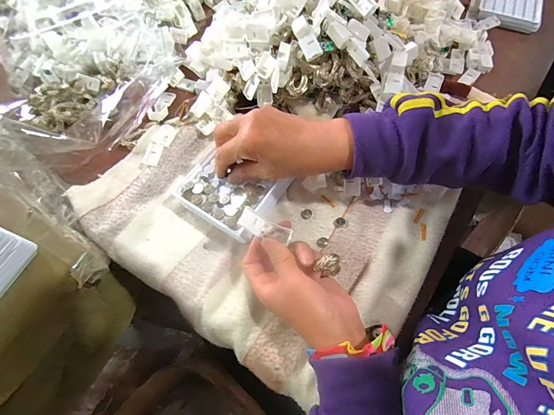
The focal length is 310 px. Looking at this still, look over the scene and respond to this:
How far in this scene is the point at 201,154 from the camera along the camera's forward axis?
41.2 centimetres

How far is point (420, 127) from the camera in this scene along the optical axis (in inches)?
10.89

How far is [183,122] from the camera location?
42.3 cm

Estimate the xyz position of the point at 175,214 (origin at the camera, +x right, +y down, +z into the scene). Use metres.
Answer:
(-0.115, 0.008, 0.374)

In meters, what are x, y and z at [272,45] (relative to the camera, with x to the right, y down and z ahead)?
(-0.004, -0.194, 0.383)

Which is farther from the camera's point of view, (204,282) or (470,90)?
(470,90)

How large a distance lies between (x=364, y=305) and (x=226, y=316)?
0.454 feet

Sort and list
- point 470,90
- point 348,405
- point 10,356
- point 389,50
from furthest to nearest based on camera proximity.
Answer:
point 470,90, point 389,50, point 10,356, point 348,405

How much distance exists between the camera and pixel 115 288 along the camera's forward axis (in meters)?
0.418

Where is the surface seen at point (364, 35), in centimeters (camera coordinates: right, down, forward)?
(9.9, -19.2, 34.7)

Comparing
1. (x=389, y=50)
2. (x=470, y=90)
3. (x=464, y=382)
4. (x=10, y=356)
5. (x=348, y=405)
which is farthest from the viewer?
(x=470, y=90)

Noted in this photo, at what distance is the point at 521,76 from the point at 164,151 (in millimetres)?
532

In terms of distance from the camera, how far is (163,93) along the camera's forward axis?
0.466 metres

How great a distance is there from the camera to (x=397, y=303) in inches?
12.15

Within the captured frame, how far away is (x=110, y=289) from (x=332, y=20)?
0.414 metres

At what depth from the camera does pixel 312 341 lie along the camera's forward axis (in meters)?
0.259

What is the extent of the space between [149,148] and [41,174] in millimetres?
137

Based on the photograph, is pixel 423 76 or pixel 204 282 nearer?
pixel 204 282

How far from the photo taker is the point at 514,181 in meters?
0.284

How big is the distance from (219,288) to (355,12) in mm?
345

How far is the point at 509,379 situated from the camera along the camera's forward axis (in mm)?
196

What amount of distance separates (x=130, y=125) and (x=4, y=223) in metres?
0.174

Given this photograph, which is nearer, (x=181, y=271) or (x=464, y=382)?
(x=464, y=382)
